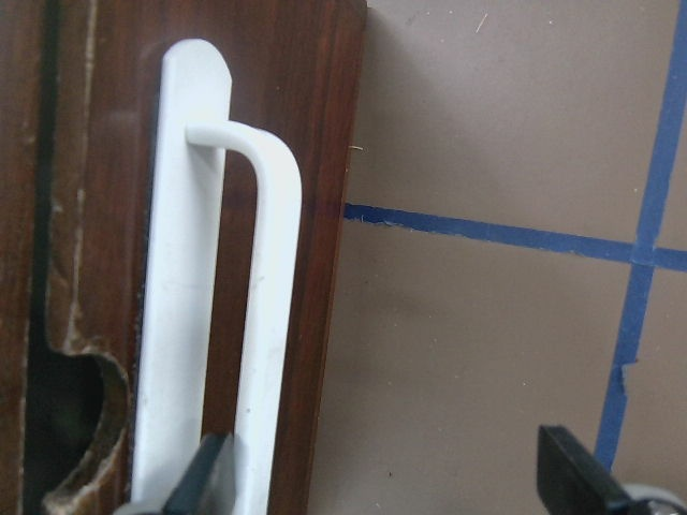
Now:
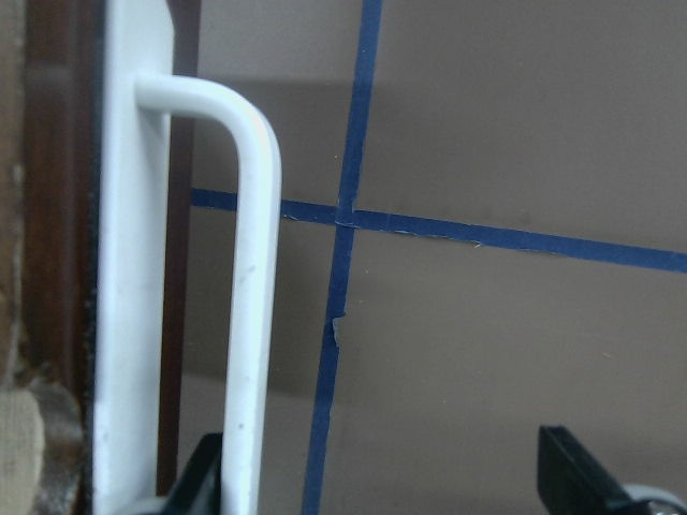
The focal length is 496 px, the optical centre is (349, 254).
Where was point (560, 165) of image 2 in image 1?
out of view
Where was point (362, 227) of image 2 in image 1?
[663, 267]
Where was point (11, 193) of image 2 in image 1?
moved
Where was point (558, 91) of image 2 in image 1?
out of view
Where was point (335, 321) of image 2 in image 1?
[625, 367]
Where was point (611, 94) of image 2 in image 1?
out of view
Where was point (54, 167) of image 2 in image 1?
moved
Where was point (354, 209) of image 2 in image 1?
[655, 247]
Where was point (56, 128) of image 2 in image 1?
moved
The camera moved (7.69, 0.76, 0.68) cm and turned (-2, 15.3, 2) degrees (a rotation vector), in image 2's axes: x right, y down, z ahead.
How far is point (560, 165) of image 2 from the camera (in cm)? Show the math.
Match in image 1: out of view, so can't triangulate
Estimated depth ≈ 25.0 cm
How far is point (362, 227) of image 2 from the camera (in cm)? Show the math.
Match in image 1: (663, 267)
Lens distortion: small
With the camera's turn undone = (663, 267) rotated by (2, -15.3, -2) degrees = (501, 242)
Disparity in x = 501 − 362 = 139 px
Pixels from centre = 501 − 349 = 152 px
Depth = (focal length × move right − pixels from centre × move ahead) / disparity = (496 × 7.69 − 152 × 0.68) / 139 = (3814.24 − 103.36) / 139 = 3710.88 / 139 = 26.7 cm
